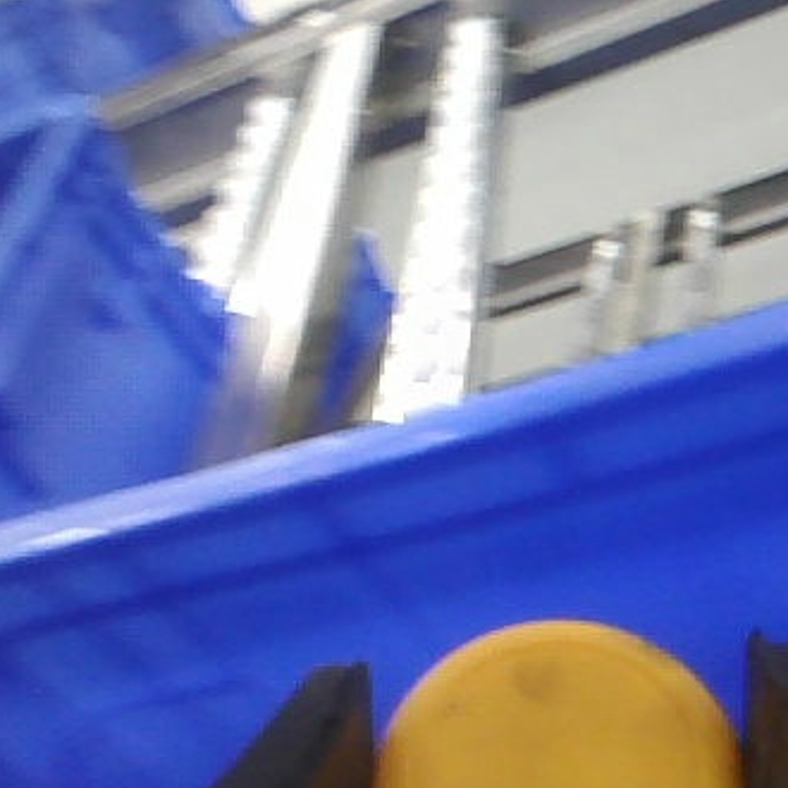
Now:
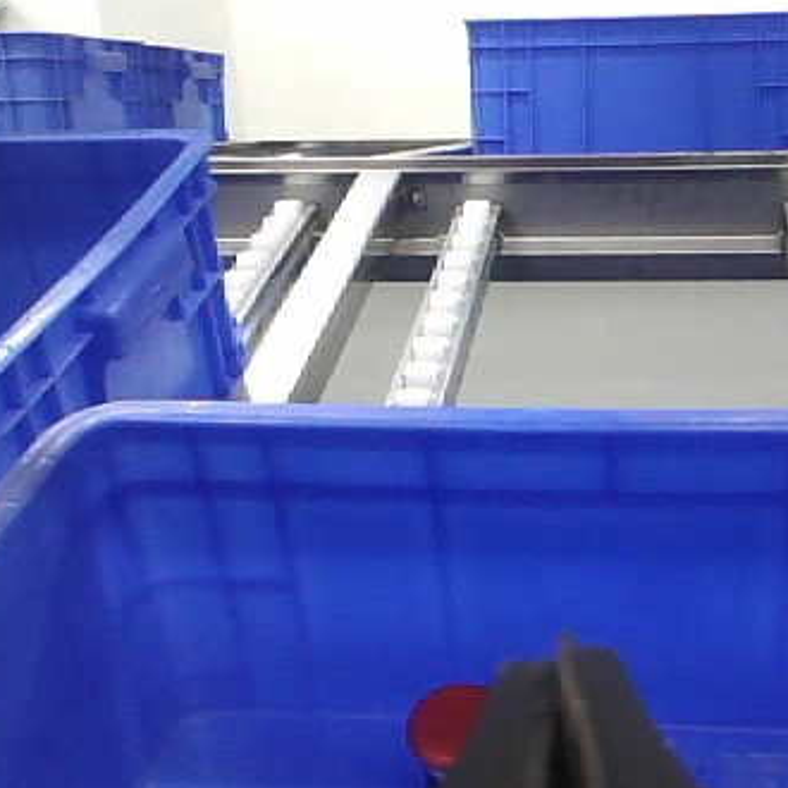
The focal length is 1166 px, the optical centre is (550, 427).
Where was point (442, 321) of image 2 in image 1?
[456, 195]
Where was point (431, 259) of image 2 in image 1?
[432, 113]
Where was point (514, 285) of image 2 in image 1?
[544, 102]
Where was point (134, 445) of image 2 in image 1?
out of view
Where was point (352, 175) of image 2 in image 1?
[328, 48]
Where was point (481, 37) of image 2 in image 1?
out of view
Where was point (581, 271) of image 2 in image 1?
[614, 59]
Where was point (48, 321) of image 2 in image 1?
out of view
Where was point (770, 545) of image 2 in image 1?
out of view
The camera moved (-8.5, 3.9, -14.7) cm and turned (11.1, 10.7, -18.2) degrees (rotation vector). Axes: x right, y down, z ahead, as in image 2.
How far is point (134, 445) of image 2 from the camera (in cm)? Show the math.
Same point in image 1: out of view, so can't triangulate
Estimated depth ≈ 44.6 cm
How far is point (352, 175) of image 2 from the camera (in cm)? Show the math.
Same point in image 1: (328, 48)
Lens distortion: small
Without the rotation = (328, 48) rotated by (-11.1, -10.7, 18.2) degrees = (208, 188)
Parallax in x = 208 − 352 = -144 px
Pixels from centre = 208 − 550 = -342 px
Depth = (focal length × move right − pixels from centre × move ahead) ÷ parallax = (1166 × (-8.5) − (-342) × (-14.7)) ÷ (-144) = (-9911 − 5027.4) ÷ (-144) = -14938.4 ÷ (-144) = 103.7 cm
